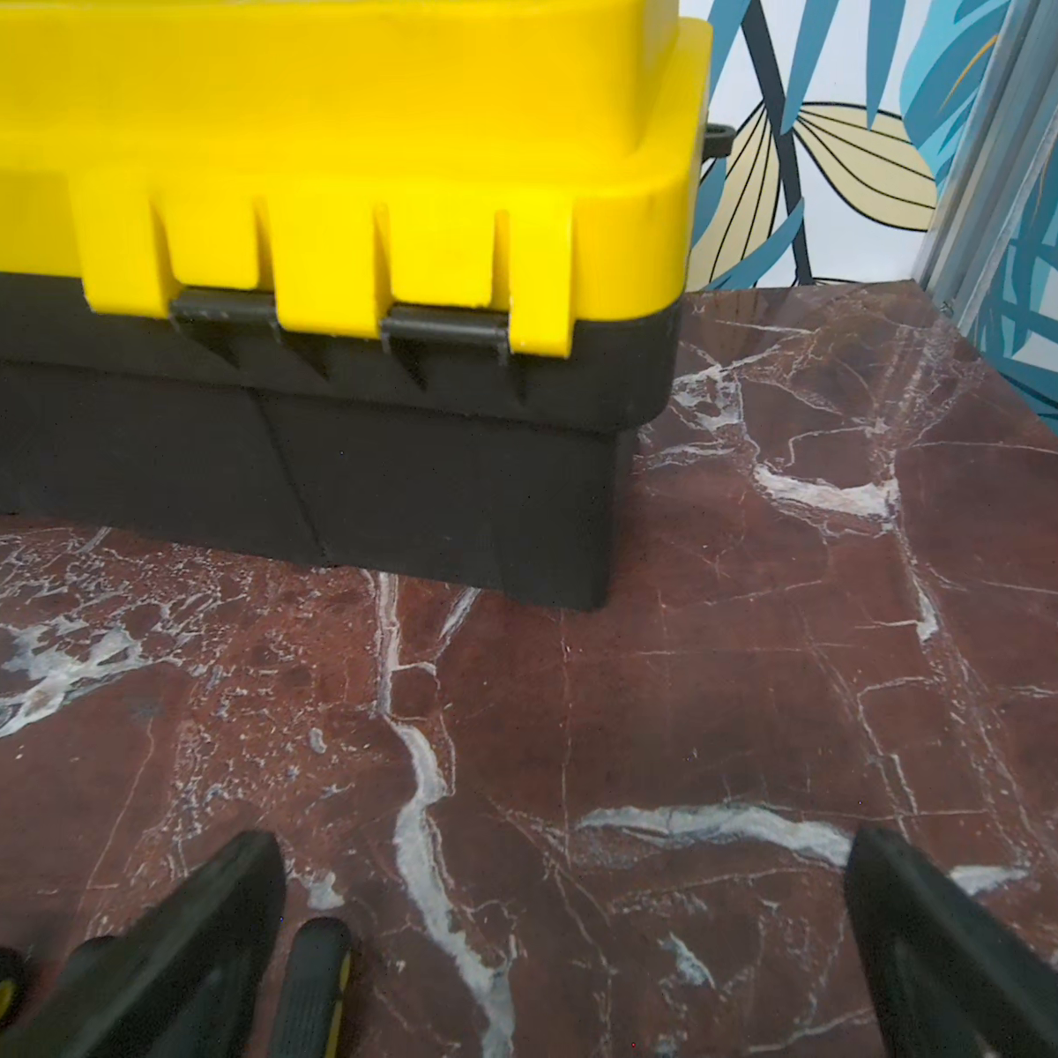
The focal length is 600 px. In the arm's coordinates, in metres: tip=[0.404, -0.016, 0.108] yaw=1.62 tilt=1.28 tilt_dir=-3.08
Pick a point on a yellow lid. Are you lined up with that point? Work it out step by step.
Yellow lid: pixel (189, 275)
Going straight down, the gripper lands at: (572, 998)
Error right in the picture: about -0.086 m
Error up in the picture: about 0.099 m
Picture right, in the arm's axes = (cos(yaw), sin(yaw)) = (cos(1.62), sin(1.62)) = (-0.049, 0.999)
Picture up, in the arm's axes = (-sin(yaw), cos(yaw)) = (-0.999, -0.049)
Move = error right * picture right + error up * picture up = -0.086 * (-0.049, 0.999) + 0.099 * (-0.999, -0.049) = (-0.095, -0.091) m
Goal = tip + move = (0.404, -0.016) + (-0.095, -0.091) = (0.309, -0.107) m
Length of the move = sqrt((-0.095)^2 + (-0.091)^2) = 0.132 m
Lined up (within 0.02 m)? 0.132 >= 0.02, so no
